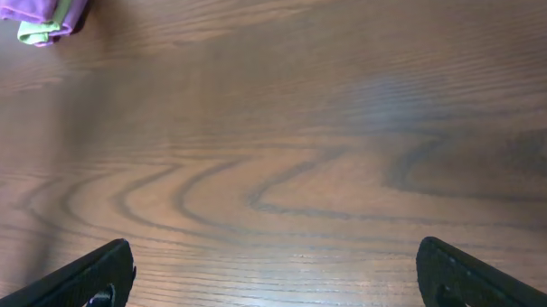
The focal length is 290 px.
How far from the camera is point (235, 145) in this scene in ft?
1.080

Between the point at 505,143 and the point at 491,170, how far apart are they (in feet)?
0.082

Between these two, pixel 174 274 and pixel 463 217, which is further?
pixel 174 274

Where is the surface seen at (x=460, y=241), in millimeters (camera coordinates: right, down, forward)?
(143, 68, 224)

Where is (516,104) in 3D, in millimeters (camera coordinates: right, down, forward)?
(197, -40, 237)

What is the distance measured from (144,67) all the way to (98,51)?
130 millimetres

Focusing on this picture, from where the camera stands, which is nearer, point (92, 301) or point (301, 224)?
point (92, 301)

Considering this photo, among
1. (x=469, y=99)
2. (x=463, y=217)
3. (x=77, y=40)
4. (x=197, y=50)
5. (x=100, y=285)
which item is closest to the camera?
(x=100, y=285)

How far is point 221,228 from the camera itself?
30.5cm

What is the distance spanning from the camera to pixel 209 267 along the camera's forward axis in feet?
0.978

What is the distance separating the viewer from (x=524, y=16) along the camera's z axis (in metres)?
0.254

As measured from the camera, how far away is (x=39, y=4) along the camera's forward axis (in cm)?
49.8

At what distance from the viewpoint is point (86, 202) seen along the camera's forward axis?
0.394 m

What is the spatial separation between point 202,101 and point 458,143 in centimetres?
27.8

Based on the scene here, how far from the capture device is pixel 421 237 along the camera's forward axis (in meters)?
0.235

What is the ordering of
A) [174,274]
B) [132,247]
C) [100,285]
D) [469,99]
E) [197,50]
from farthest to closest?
[197,50] > [132,247] > [174,274] > [469,99] > [100,285]

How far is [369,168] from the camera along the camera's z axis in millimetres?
267

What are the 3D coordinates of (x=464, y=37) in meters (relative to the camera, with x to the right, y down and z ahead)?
(0.175, -0.107, 0.268)

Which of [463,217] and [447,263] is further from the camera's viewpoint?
[463,217]

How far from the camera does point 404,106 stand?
0.271 metres

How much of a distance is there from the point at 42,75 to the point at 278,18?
0.477 metres

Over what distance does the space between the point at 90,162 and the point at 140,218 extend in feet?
0.454

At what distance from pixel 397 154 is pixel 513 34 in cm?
14.3
